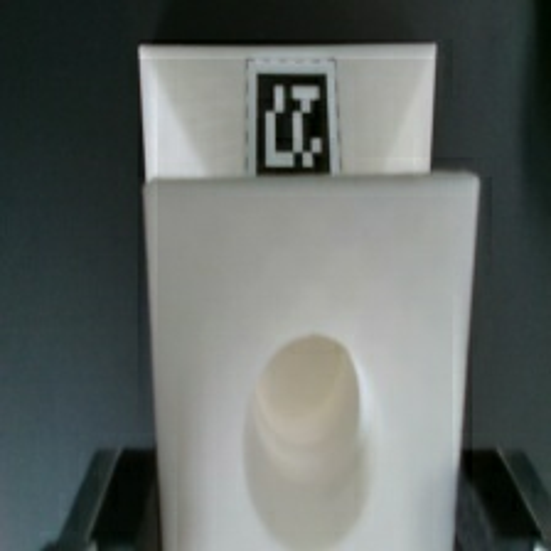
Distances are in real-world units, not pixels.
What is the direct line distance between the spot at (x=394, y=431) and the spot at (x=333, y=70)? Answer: 53 mm.
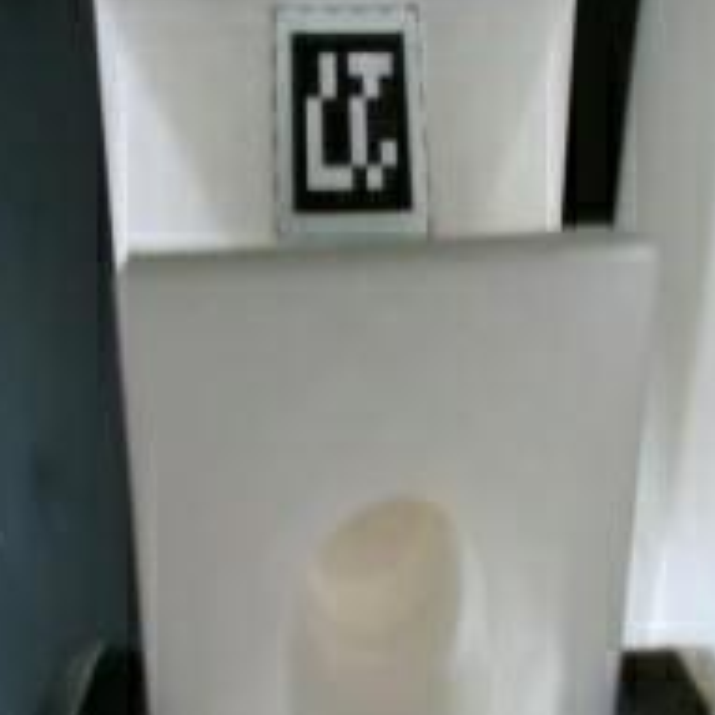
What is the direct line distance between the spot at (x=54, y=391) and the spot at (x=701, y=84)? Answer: 128 mm.
